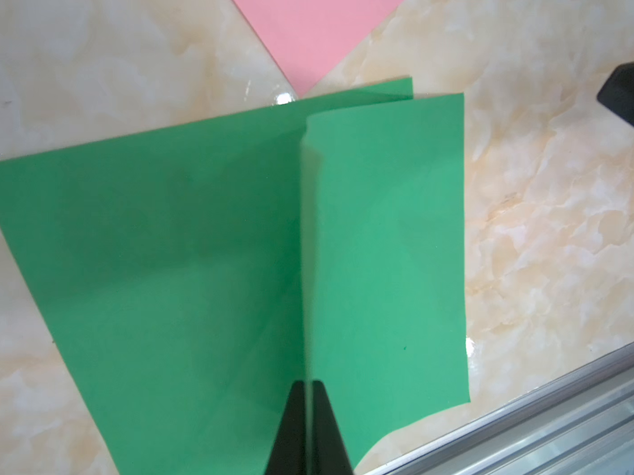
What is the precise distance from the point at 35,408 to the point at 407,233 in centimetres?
19.9

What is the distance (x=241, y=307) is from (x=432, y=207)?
0.380 feet

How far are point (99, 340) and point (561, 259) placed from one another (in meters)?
0.284

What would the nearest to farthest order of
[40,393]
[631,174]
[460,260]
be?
[40,393] < [460,260] < [631,174]

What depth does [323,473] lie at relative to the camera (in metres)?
0.062

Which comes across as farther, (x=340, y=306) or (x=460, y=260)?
(x=460, y=260)

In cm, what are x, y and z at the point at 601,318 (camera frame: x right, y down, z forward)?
(22.4, 6.0, 24.5)

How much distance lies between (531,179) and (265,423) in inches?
8.34

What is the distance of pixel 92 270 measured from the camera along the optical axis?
0.421 ft

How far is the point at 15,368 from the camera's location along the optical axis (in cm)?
13.2

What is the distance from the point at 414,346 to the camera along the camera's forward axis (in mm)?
193

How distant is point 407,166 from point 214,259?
0.355 ft

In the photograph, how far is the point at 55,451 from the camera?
146 mm

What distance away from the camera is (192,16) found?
11.9cm

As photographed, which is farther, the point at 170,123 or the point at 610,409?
the point at 610,409

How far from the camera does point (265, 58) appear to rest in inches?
5.15

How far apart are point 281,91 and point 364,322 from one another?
0.123m

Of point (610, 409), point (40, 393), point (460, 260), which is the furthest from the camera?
point (610, 409)

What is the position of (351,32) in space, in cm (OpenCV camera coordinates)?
(1.6, -9.0, 13.8)

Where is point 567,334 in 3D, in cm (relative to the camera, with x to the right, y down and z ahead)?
(19.1, 6.9, 23.8)

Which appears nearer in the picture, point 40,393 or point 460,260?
point 40,393

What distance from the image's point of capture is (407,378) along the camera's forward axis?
198 mm

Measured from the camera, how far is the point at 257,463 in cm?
18.0
